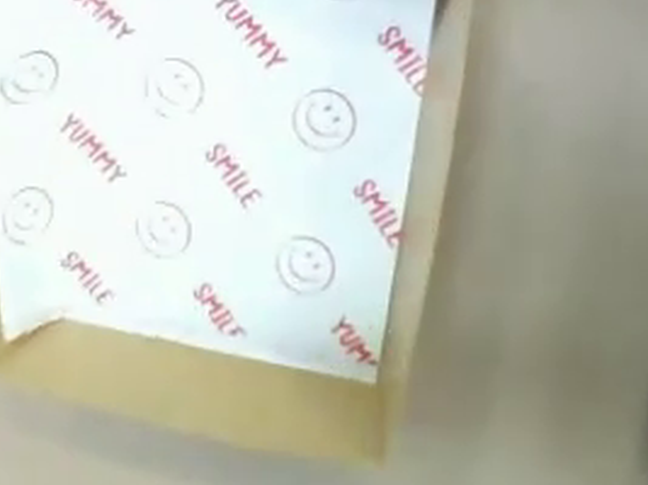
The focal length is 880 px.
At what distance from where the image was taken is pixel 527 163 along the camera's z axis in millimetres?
241

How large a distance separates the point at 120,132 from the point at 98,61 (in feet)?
0.075

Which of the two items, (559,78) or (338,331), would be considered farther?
(338,331)

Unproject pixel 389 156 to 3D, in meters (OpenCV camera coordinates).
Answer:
(0.018, -0.025, 0.249)

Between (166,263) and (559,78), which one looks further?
(166,263)

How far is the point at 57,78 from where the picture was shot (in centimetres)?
24.6

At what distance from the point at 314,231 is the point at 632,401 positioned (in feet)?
0.355

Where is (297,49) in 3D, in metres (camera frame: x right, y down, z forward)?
(-0.008, -0.055, 0.246)

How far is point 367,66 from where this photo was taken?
0.244m

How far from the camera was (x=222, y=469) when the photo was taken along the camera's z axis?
0.940ft

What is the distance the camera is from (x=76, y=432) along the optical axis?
0.967 ft

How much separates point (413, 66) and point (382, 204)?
0.041 metres

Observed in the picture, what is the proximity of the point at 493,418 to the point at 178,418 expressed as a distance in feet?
0.313

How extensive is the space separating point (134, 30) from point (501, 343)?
0.461 feet

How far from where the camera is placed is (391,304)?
0.851ft

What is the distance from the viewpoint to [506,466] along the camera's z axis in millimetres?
264

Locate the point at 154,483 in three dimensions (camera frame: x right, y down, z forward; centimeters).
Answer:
(-5.9, 8.3, 29.4)

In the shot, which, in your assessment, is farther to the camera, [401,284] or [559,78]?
[401,284]

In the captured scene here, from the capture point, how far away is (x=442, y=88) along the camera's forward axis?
0.241 metres

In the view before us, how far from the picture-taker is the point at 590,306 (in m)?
0.247

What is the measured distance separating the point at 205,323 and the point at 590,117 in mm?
132
